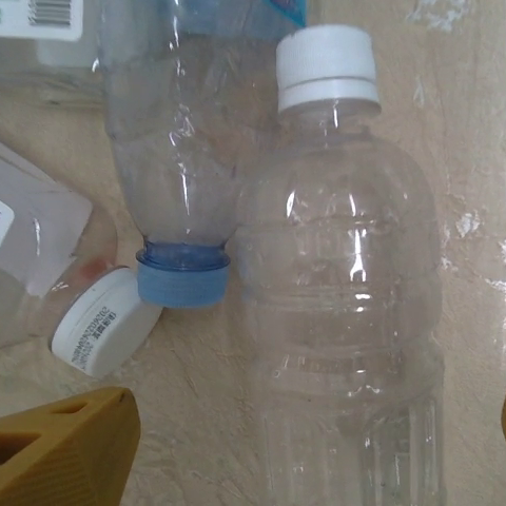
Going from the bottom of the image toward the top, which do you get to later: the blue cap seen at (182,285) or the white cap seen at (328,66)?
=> the white cap
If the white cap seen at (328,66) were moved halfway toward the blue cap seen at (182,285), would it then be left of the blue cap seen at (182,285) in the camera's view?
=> no
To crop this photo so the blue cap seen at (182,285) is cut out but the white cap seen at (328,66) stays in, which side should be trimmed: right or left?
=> left
